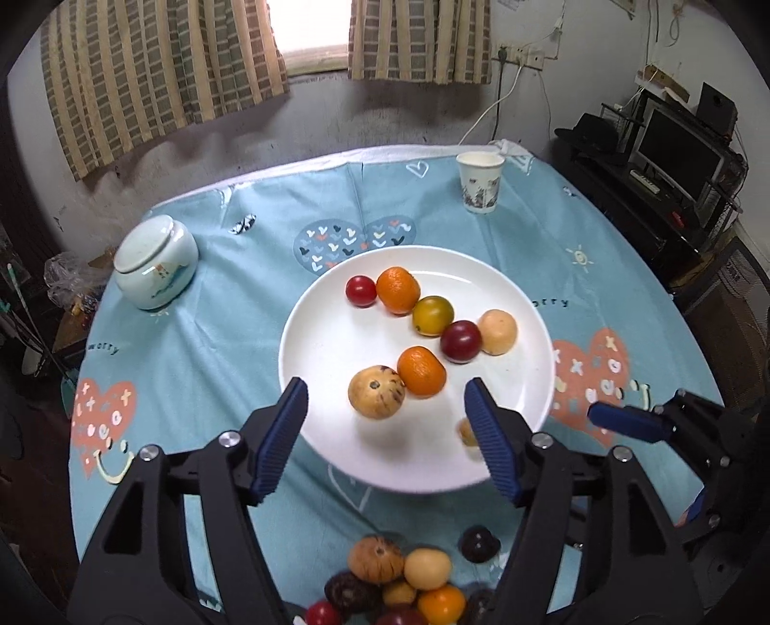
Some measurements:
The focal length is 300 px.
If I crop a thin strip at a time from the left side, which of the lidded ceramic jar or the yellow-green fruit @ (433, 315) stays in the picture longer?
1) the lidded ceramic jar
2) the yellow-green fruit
2) the yellow-green fruit
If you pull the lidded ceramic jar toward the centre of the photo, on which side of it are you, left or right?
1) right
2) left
1) right
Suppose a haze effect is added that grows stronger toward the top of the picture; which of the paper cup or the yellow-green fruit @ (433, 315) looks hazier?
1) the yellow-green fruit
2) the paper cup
2) the paper cup
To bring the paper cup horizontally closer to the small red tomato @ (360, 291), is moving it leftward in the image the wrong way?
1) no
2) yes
1) no
